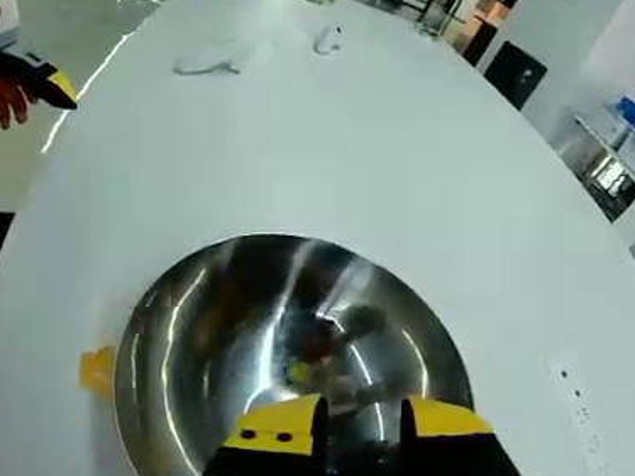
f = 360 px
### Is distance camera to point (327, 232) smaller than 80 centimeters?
yes

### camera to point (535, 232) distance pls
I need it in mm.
In camera coordinates, point (535, 232) has a depth of 531 millimeters.

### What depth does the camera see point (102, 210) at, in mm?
Point (102, 210) appears at a camera distance of 296 millimeters.

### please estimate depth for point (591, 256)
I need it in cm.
The z-distance from the camera to point (591, 256) is 56.5 centimeters.

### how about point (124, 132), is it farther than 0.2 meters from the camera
yes

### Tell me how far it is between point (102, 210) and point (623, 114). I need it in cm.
Going straight from point (102, 210) to point (623, 114) covers 284.5 centimeters.

